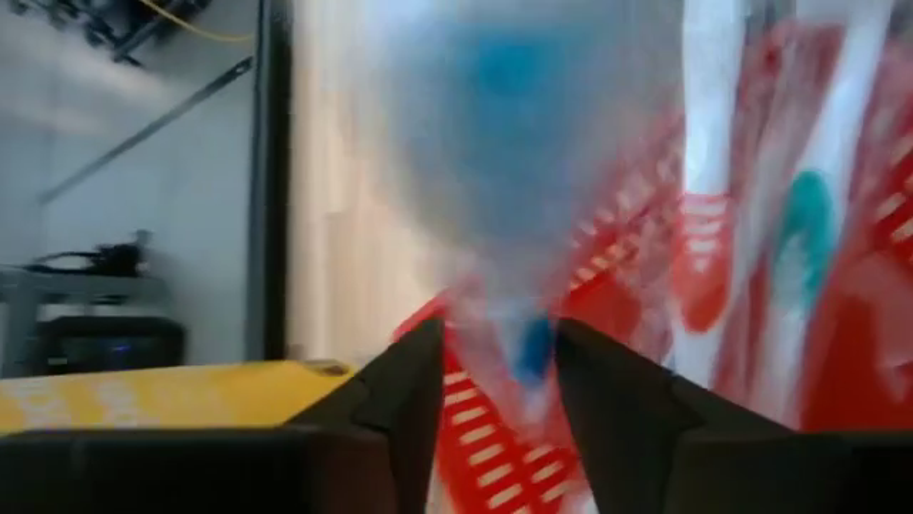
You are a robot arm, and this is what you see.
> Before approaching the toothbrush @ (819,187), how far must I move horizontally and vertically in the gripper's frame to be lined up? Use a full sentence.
Aligning the claw with the toothbrush @ (819,187) in the tool frame takes 99 millimeters right and 29 millimeters up.
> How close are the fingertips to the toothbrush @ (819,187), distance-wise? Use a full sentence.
The distance separating the toothbrush @ (819,187) from the fingertips is 112 millimeters.
